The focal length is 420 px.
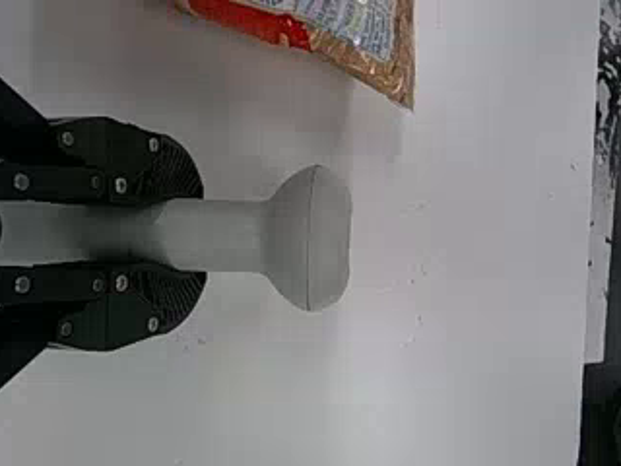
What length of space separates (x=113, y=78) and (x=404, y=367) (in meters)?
0.270

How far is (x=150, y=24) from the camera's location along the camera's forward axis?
9.43 inches

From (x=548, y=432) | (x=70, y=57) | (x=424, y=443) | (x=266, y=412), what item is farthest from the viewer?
(x=548, y=432)

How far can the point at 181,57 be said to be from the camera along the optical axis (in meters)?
0.246

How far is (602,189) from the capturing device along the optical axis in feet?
5.394

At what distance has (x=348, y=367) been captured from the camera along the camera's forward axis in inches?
11.63

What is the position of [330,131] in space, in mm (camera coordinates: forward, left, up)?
(287, -14, 70)

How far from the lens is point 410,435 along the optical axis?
319 mm

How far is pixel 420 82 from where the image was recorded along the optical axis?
0.317 m

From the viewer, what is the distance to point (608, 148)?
5.429 feet

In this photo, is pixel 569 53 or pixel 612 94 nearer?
pixel 569 53

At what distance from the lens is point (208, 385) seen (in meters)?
0.256

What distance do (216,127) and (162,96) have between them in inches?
1.32

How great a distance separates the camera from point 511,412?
365 millimetres

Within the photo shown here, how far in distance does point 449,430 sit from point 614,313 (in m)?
1.811

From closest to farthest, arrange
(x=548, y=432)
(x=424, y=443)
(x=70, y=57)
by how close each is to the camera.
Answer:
(x=70, y=57), (x=424, y=443), (x=548, y=432)

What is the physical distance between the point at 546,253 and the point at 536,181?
68mm

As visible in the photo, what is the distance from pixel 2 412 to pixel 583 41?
1.773 ft

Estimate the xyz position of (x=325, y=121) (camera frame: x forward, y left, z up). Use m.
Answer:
(0.285, -0.010, 0.076)

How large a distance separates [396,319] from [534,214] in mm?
174

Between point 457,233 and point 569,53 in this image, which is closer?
point 457,233

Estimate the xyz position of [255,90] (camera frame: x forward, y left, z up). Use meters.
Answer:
(0.265, 0.034, 0.089)

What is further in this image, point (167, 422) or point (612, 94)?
point (612, 94)
